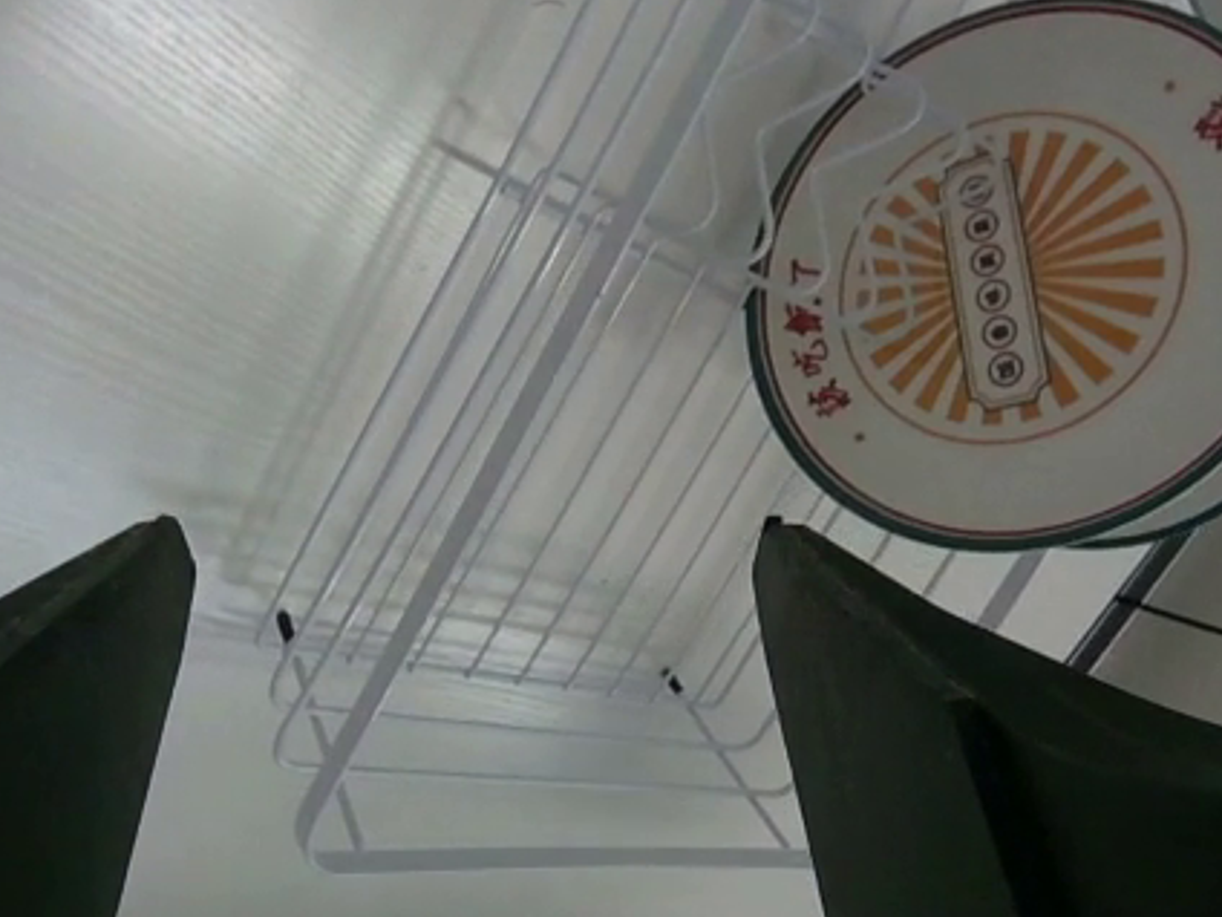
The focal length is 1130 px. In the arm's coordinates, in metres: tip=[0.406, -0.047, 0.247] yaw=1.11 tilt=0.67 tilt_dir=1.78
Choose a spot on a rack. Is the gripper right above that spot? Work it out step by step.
Rack: at (511, 607)
Going straight down, the gripper lands at: (69, 152)
Error right in the picture ~ 0.150 m
Error up in the picture ~ -0.227 m
Picture right, in the arm's axes = (cos(yaw), sin(yaw)) = (cos(1.11), sin(1.11)) = (0.445, 0.896)
Picture up, in the arm's axes = (-sin(yaw), cos(yaw)) = (-0.896, 0.445)
Move = error right * picture right + error up * picture up = 0.150 * (0.445, 0.896) + (-0.227) * (-0.896, 0.445) = (0.270, 0.033) m
Goal = tip + move = (0.406, -0.047) + (0.270, 0.033) = (0.676, -0.014) m
Distance to move = sqrt(0.270**2 + 0.033**2) = 0.272 m
Lined up (within 0.02 m)? 0.272 >= 0.02, so no
